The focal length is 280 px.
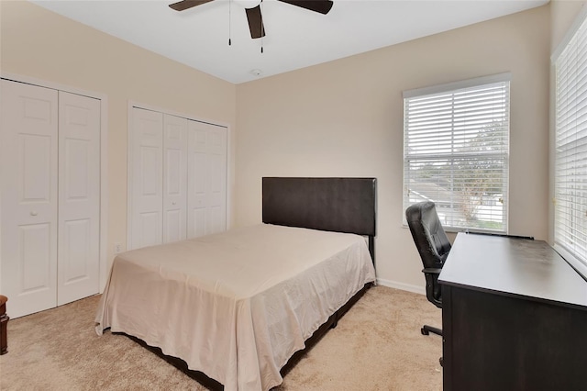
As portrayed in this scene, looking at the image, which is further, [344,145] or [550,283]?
[344,145]

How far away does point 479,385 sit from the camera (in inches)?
46.2

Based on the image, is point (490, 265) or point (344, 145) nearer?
point (490, 265)

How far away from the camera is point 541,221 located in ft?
8.11

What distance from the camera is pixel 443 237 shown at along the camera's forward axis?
2.37 m

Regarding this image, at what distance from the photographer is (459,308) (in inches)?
47.6

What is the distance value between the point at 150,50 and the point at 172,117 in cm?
79

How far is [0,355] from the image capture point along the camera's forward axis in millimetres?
1918

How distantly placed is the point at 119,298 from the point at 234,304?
1176mm

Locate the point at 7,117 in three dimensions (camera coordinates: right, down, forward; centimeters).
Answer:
(-238, -64, 236)

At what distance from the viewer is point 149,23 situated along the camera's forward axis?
279cm

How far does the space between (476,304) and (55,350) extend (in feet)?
8.61

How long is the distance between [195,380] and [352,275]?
154 cm

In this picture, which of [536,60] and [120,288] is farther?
[536,60]

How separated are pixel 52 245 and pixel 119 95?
166 centimetres

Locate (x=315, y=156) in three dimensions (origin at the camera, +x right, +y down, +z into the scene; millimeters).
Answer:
(285, -515, 3752)

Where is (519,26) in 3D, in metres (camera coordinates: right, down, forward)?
(2.02, -1.51, 2.54)

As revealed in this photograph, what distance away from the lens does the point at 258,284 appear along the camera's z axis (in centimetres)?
165

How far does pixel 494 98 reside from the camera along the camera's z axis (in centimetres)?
265

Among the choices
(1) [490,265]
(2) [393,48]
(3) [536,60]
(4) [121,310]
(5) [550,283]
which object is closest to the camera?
(5) [550,283]

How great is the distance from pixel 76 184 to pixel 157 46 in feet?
5.79

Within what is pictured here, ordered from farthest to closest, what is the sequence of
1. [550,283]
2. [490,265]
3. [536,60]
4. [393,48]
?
1. [393,48]
2. [536,60]
3. [490,265]
4. [550,283]

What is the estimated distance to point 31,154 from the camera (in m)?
2.49
